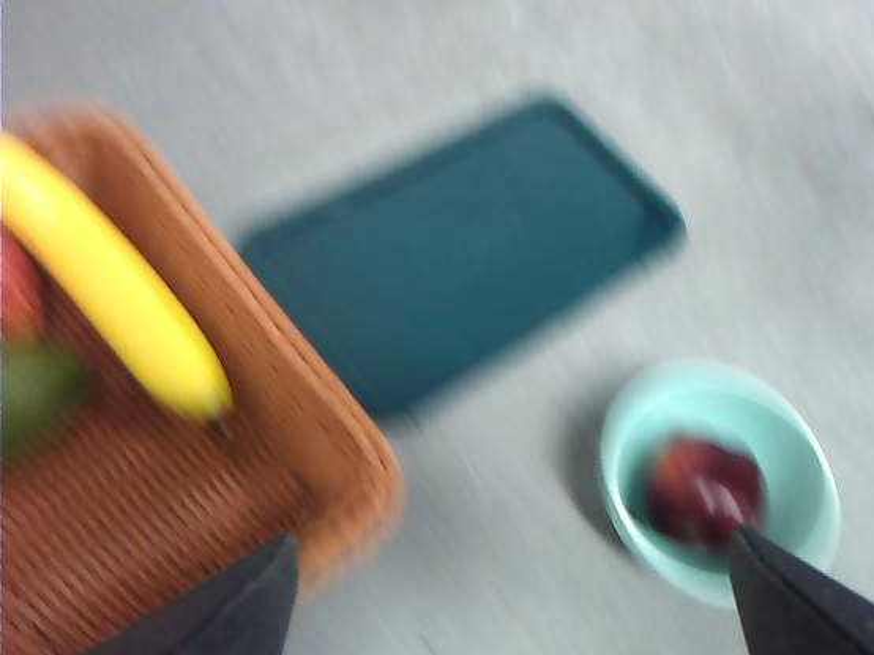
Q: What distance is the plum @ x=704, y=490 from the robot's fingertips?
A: 26cm, roughly.
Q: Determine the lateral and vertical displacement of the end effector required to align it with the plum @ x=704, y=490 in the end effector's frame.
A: It's 9cm to the right and 11cm down.
